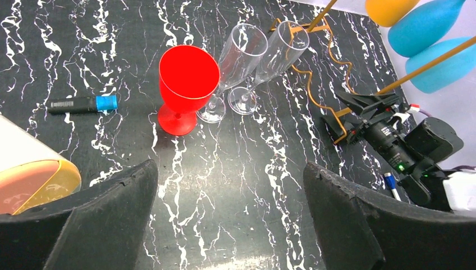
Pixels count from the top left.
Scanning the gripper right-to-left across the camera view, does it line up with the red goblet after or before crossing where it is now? After
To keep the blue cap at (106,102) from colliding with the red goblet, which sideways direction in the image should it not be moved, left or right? Right
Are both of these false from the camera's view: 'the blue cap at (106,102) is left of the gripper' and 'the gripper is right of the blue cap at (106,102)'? No
